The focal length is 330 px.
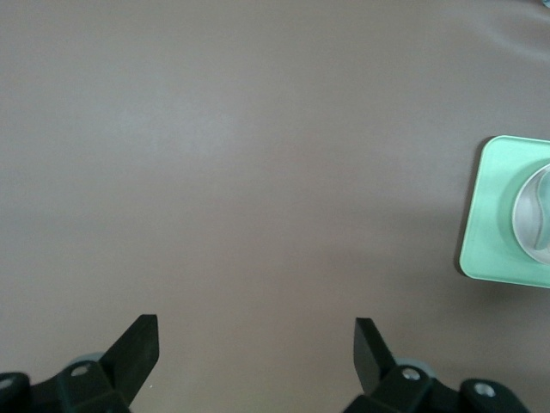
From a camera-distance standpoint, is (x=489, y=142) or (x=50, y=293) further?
(x=50, y=293)

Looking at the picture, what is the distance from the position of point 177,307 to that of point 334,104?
487 mm

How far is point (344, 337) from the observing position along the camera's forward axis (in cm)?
64.9

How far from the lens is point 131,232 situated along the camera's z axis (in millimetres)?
635

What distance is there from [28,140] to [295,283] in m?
0.568

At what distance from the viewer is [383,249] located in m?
0.627

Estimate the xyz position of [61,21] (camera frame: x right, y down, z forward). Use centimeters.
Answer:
(-38.7, -33.8, 59.1)

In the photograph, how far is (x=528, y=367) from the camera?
647mm

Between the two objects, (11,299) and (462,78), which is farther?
(11,299)

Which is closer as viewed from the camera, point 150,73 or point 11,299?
point 150,73

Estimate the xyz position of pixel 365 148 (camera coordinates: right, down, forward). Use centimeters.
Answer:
(16.0, -11.2, 60.5)

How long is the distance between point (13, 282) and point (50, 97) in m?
0.368

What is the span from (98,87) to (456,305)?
2.579 feet

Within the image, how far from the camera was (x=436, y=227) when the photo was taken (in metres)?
0.620

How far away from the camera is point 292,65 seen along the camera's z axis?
23.28 inches

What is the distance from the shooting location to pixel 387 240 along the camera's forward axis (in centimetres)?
62.5

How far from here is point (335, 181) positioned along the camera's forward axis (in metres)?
0.614
